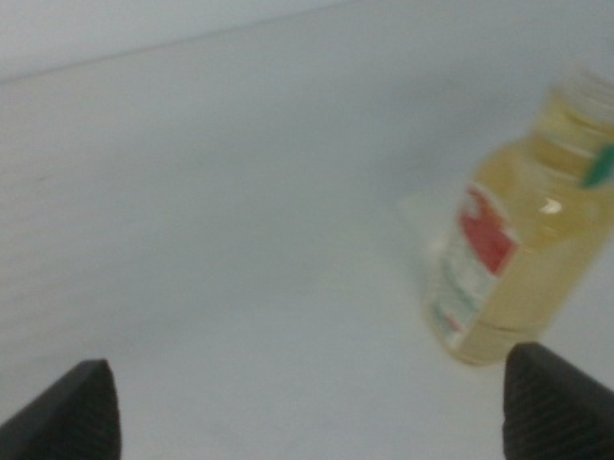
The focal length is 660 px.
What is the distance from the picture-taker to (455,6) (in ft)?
2.170

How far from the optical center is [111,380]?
113mm

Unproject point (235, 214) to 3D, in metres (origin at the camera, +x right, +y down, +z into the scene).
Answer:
(-0.051, -0.011, 0.469)

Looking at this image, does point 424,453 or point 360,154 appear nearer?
point 424,453

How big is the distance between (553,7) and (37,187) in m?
0.519

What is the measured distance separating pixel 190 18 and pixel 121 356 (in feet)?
1.072

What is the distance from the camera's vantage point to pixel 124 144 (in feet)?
1.678

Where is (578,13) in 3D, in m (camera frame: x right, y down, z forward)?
(0.269, -0.215, 0.659)

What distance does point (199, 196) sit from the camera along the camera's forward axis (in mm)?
478

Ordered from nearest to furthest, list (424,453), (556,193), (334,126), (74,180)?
(556,193)
(424,453)
(74,180)
(334,126)

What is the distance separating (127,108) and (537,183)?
360mm

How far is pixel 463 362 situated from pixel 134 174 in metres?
0.270

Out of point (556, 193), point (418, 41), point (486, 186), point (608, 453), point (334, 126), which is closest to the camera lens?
point (608, 453)

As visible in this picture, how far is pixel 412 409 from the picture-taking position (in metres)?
0.377

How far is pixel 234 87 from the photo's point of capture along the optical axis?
0.564 m

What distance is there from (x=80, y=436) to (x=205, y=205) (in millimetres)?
380

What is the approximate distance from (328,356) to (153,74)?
31.1 cm

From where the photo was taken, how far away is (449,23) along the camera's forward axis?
639 millimetres

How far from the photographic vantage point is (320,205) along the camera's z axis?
47.9cm

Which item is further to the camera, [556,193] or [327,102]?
[327,102]

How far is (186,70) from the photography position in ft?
1.891

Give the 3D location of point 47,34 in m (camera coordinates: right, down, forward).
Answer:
(-0.213, -0.161, 0.539)

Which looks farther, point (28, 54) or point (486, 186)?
point (28, 54)
